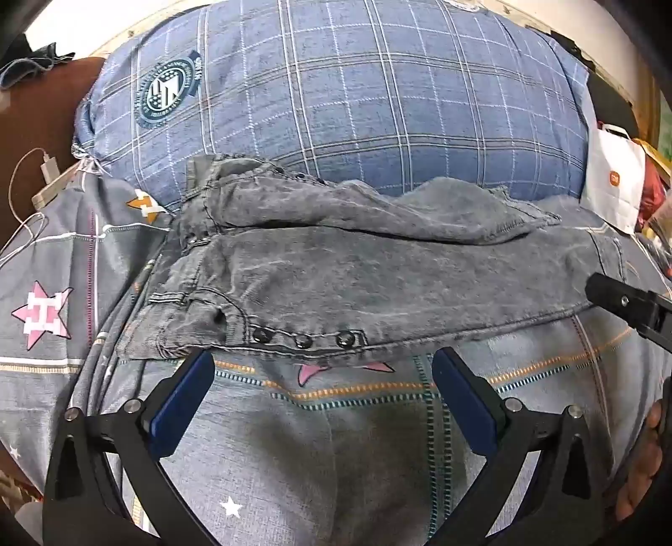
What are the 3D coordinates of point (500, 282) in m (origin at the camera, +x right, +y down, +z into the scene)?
(0.180, 0.009, 0.219)

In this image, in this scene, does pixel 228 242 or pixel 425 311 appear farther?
pixel 228 242

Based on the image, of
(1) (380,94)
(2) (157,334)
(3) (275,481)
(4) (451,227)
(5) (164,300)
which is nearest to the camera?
(3) (275,481)

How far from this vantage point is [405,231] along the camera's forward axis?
0.899 feet

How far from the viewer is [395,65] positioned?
1.040 ft

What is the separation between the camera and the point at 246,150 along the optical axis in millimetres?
375

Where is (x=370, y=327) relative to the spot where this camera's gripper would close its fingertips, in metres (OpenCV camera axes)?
(0.035, 0.006, 0.061)

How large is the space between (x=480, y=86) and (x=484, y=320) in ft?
1.44

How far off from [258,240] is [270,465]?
22.6 cm

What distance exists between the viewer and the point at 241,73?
12.60 inches

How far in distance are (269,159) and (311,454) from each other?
398 millimetres

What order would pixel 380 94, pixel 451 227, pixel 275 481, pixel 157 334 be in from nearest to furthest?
1. pixel 275 481
2. pixel 157 334
3. pixel 451 227
4. pixel 380 94

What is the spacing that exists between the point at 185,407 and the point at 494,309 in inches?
9.36

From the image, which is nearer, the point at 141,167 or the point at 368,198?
the point at 368,198

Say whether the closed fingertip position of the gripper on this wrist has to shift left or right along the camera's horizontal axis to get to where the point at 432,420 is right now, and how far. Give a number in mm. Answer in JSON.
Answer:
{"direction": "right", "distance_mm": 70}

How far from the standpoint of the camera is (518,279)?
22.0 centimetres

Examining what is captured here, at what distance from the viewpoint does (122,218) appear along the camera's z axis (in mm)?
324

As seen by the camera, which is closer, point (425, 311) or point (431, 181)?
point (425, 311)

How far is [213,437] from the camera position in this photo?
0.14 metres

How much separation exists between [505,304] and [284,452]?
0.22 meters

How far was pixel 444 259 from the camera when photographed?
0.25 meters

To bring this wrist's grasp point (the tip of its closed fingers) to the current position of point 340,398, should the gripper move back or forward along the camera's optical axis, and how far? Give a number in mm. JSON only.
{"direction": "forward", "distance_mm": 30}

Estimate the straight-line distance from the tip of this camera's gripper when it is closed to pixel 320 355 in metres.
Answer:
0.05

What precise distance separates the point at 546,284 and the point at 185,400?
330 mm

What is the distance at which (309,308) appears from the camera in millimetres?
212

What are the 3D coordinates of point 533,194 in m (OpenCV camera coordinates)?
(0.451, -0.173, 0.400)

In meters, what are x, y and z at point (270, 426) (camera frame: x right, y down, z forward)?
(-0.036, 0.102, 0.148)
